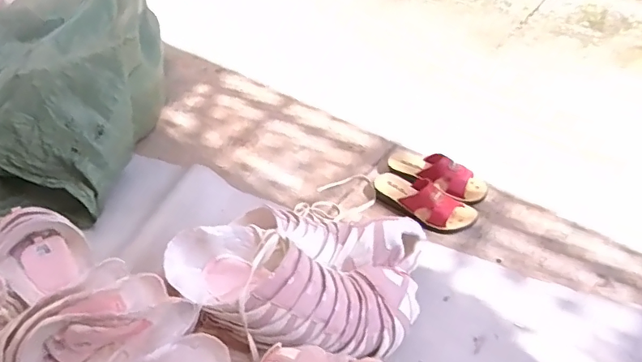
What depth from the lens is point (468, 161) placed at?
5.061 feet

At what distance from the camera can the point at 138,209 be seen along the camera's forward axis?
113.9 centimetres

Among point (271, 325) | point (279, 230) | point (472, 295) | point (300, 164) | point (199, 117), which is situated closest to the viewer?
point (271, 325)

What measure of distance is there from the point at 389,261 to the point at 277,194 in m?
0.391

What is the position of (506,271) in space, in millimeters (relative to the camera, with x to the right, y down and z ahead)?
(352, 172, 929)

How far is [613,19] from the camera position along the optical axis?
154.5 cm

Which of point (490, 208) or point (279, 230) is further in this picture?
point (490, 208)

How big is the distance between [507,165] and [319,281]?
958 mm

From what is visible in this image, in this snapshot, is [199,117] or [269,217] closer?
[269,217]

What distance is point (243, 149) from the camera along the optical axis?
1.274m

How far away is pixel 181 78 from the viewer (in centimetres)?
157.8

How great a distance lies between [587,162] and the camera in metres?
1.346

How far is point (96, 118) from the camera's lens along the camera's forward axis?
1069 mm

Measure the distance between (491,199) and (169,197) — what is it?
0.724m

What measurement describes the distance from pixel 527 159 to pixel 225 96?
90.9cm

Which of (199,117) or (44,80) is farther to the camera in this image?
(199,117)

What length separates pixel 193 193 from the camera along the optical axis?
1.112 metres

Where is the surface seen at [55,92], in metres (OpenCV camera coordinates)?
(-0.574, -0.192, 1.057)

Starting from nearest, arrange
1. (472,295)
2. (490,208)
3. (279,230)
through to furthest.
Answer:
1. (279,230)
2. (472,295)
3. (490,208)

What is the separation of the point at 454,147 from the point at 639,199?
1.727 feet

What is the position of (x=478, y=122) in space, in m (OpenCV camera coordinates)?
(0.496, -0.182, 1.538)

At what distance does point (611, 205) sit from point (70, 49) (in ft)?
4.551

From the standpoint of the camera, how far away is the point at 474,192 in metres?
1.058
